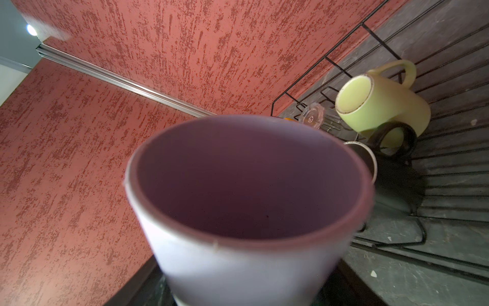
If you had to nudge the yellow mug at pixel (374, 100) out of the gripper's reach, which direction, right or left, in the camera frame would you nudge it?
right
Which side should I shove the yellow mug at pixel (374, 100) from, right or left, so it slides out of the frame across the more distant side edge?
right
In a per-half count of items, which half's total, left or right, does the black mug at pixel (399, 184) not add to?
left
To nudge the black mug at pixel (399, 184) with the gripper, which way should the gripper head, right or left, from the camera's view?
right
